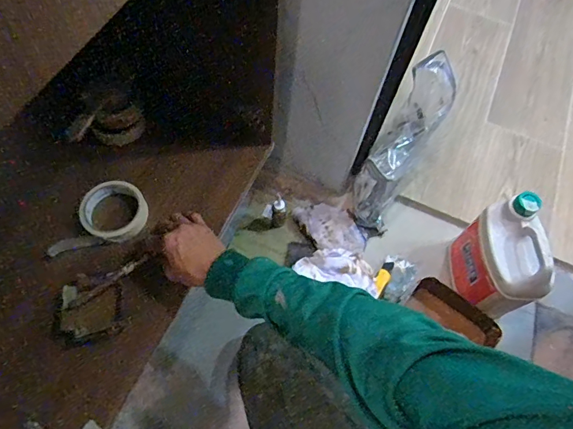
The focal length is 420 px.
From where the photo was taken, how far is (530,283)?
0.69m

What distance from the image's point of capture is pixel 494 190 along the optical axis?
99.7cm

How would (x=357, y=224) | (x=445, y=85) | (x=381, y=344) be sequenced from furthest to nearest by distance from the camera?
(x=357, y=224), (x=445, y=85), (x=381, y=344)

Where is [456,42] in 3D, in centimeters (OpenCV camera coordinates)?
(50.9, -51.6, 125.6)

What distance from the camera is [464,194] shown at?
3.293ft

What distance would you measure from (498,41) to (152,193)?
114.0 centimetres

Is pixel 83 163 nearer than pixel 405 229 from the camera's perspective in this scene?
Yes

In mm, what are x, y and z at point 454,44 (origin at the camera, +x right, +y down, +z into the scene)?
(504, -510, 1255)

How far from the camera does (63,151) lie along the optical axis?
0.66 m

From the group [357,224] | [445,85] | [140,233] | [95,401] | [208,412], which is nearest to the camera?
[95,401]

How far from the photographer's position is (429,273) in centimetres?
93.3

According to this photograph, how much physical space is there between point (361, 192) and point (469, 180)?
0.33 m

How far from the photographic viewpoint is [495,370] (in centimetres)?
32.6

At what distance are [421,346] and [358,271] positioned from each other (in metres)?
0.51

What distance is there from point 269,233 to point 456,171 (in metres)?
0.49

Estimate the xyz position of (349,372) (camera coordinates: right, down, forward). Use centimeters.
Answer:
(6.3, 15.9, 42.0)

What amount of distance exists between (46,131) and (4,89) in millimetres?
77

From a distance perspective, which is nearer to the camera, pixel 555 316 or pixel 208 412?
pixel 208 412

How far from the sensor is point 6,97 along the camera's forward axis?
59.1 centimetres

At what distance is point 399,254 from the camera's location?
3.033 ft

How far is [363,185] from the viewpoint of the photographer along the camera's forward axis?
2.802 feet

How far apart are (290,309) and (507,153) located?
84.6 centimetres

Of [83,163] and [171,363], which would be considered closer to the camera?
[83,163]
